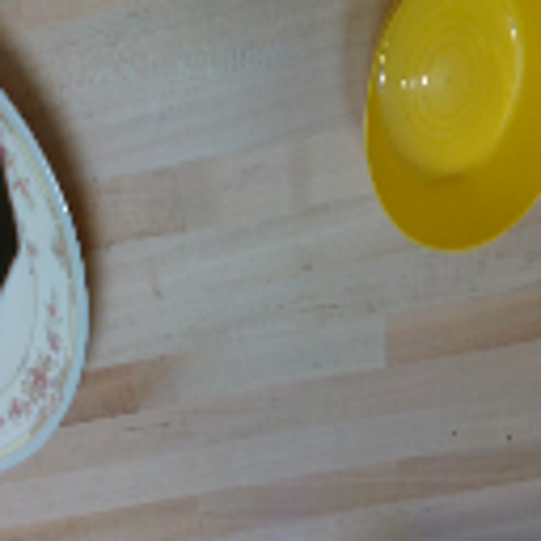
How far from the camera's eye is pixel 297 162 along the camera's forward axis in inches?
13.57

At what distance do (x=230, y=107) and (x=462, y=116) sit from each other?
0.15 meters

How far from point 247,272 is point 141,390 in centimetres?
11.6

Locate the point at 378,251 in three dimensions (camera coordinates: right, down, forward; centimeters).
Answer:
(7.5, -0.9, 36.8)

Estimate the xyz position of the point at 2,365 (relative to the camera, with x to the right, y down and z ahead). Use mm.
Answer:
(-204, 55, 400)

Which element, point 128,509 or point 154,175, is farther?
point 128,509

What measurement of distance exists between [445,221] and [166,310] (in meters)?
0.20

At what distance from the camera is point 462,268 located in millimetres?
373

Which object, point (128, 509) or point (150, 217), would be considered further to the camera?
point (128, 509)

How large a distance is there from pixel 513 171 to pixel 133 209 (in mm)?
246

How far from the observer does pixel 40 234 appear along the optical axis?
0.35 metres

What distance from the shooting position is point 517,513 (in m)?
0.46

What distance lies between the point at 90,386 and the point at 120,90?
7.07 inches

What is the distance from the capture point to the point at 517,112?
0.33 m

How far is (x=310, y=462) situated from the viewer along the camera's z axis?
17.34 inches

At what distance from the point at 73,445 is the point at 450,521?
0.33 m

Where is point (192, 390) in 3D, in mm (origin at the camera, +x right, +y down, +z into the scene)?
(-62, 72, 413)

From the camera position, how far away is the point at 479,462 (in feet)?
1.44

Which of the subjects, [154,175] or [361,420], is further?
[361,420]

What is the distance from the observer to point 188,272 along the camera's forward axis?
0.38 meters

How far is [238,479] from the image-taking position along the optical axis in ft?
1.47
